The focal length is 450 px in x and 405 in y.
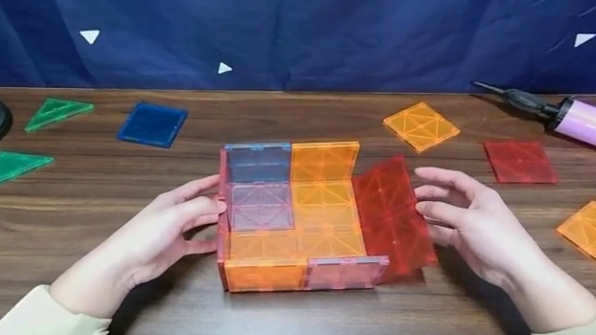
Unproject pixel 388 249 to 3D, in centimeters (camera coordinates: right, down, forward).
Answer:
(9.7, 9.9, 48.9)

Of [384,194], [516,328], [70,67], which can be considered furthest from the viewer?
[70,67]

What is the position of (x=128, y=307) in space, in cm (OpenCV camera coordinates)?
(-17.3, 15.9, 44.7)

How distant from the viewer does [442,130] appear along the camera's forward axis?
64.0 centimetres

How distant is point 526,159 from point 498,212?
23.1cm

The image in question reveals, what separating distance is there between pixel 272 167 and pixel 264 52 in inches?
7.56

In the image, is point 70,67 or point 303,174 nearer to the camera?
point 303,174

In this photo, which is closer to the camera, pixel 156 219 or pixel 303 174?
pixel 156 219

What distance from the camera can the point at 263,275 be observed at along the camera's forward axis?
436mm

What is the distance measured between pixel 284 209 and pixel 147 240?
0.630 feet

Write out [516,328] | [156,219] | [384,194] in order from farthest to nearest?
[384,194]
[516,328]
[156,219]

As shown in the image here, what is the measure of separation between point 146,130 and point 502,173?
1.551ft

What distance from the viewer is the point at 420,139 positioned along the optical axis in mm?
623

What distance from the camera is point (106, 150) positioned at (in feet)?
1.907

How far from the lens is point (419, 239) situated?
0.465m

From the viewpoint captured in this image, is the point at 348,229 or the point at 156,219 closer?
the point at 156,219

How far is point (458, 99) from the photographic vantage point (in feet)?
2.268

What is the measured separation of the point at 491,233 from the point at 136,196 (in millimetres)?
394

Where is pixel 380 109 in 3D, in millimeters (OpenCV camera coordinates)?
(118, -92, 657)

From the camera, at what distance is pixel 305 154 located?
51.6cm

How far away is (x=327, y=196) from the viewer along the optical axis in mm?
551

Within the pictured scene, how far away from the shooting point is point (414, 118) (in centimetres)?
64.5

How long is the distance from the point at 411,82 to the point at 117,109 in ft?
1.403
